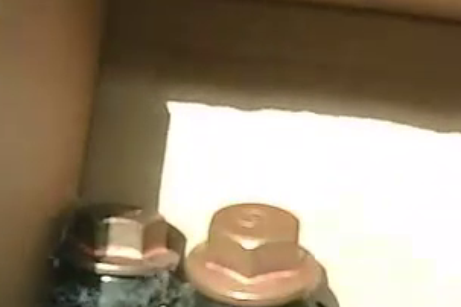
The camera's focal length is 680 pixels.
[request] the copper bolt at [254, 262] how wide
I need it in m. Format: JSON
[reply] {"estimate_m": 0.020}
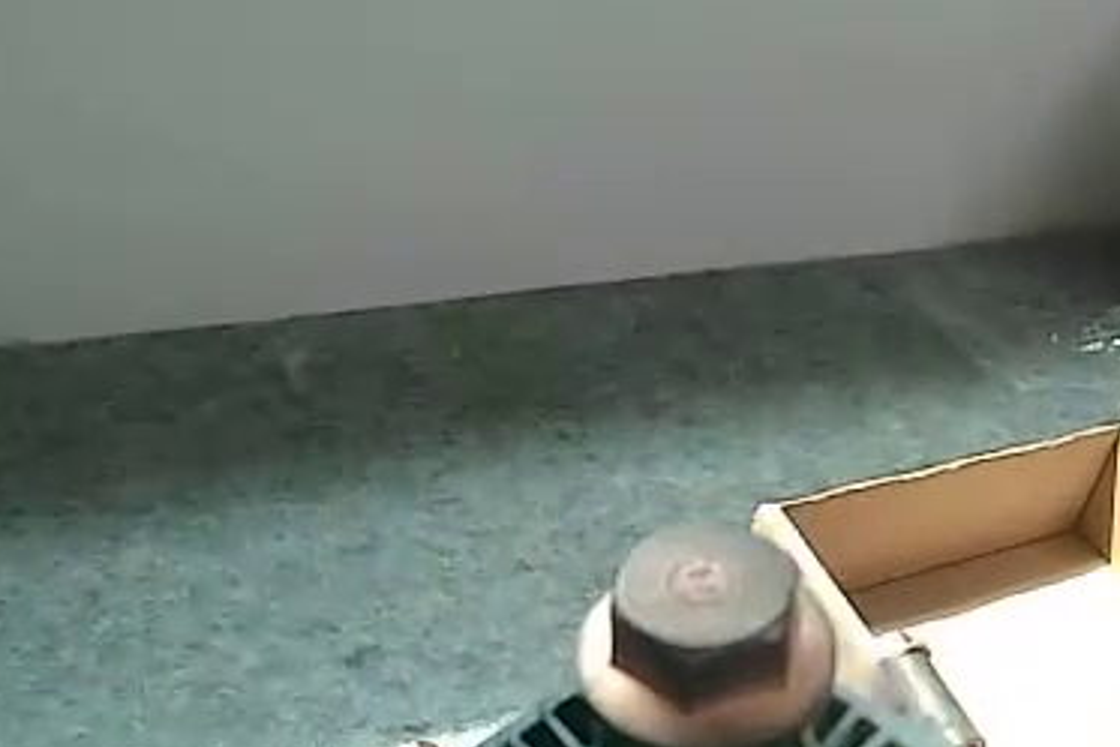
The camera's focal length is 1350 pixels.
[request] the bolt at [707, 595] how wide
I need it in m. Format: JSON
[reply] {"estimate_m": 0.015}
